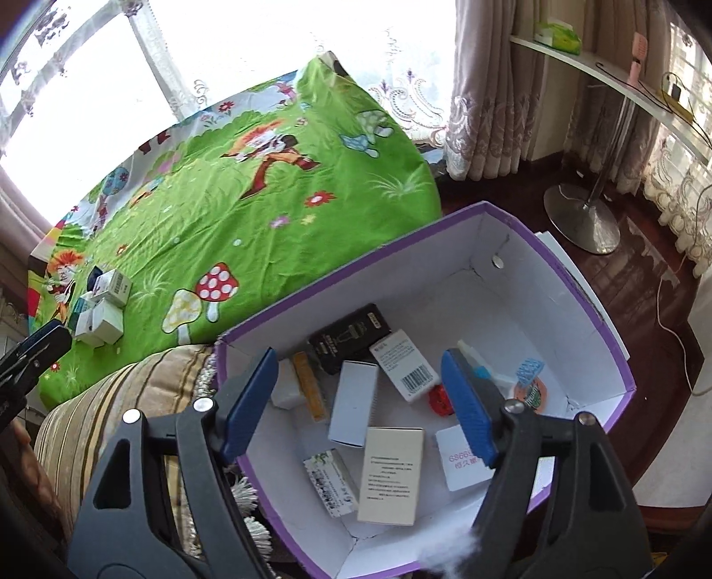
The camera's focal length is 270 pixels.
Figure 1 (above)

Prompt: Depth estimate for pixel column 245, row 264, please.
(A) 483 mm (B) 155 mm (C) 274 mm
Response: C

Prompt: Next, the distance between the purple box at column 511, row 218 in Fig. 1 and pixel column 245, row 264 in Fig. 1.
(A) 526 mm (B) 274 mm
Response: B

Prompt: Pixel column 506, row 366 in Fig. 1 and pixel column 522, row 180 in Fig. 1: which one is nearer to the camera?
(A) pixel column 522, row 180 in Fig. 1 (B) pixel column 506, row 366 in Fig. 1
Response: B

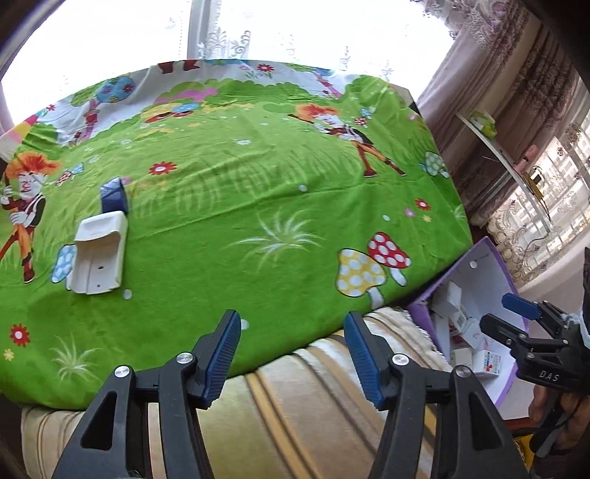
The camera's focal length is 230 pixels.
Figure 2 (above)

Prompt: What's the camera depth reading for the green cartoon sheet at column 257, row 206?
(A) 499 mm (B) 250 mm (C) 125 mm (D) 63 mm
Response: B

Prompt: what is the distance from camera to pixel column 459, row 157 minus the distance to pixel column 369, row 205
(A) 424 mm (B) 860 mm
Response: B

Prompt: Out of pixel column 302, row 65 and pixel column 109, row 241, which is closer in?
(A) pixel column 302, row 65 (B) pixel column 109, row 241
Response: B

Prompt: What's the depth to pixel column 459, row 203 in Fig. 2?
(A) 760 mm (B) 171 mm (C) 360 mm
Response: C

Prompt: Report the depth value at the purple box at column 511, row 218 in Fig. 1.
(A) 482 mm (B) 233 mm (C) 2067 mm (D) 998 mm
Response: B

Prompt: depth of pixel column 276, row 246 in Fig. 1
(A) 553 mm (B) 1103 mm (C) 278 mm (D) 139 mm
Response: C

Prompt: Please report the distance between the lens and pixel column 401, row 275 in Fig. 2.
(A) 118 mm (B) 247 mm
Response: B

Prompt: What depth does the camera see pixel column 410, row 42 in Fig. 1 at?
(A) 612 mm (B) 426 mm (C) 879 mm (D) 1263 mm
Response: A

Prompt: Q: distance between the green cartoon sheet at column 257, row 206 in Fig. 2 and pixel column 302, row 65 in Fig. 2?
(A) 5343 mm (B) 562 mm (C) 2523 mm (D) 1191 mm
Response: B

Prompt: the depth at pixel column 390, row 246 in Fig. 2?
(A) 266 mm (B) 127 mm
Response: A

